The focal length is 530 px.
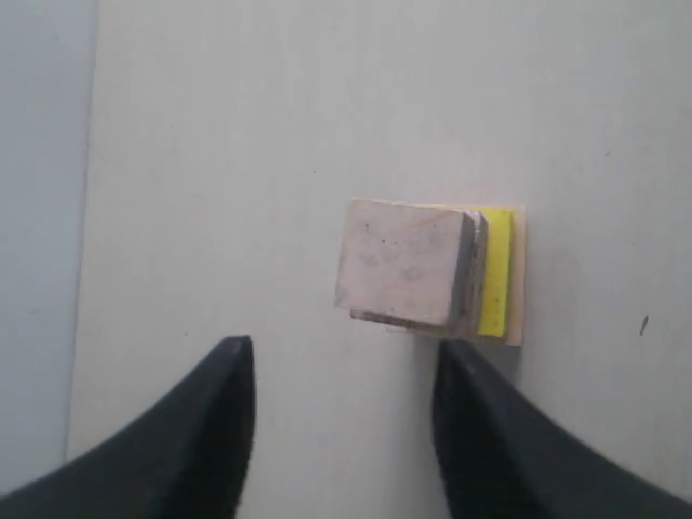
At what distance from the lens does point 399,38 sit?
0.423 meters

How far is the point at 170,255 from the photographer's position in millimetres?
482

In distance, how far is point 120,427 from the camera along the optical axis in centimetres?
48.6

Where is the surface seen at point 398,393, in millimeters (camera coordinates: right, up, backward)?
(41, -119, -403)

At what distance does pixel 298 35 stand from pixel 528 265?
266 millimetres

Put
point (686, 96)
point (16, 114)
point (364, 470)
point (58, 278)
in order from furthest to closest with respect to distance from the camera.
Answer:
point (58, 278), point (16, 114), point (364, 470), point (686, 96)

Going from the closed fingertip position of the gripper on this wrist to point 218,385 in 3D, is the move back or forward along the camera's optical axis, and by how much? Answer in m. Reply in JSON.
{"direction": "back", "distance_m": 0.028}

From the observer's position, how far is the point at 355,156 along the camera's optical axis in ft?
1.408

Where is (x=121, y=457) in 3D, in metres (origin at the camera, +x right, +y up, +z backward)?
(-0.029, -0.029, -0.071)

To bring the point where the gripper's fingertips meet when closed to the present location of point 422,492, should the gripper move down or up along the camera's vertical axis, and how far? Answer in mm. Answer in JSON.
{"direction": "down", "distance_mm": 156}

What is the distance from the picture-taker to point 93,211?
51.4 centimetres

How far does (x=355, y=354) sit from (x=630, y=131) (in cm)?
25.3

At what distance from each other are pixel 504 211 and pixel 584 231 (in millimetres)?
147

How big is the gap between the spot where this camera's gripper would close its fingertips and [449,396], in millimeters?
24

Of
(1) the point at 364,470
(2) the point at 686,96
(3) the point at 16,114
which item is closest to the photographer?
(2) the point at 686,96

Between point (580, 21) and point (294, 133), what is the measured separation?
0.752 feet

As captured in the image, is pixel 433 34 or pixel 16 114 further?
pixel 16 114

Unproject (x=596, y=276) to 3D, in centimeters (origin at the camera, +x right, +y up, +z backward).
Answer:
(17.1, -2.8, -36.4)

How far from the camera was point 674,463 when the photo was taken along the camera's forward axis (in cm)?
34.1

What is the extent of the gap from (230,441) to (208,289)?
0.381 m

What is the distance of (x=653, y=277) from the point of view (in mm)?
353

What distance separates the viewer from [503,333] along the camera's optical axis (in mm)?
250

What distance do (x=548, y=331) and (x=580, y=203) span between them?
91mm

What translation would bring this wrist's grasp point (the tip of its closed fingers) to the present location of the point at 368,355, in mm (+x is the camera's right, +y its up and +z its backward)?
(17, -61, -294)

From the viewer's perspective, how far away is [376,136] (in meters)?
0.424

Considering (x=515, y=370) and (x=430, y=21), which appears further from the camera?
(x=430, y=21)

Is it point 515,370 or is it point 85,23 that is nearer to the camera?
point 515,370
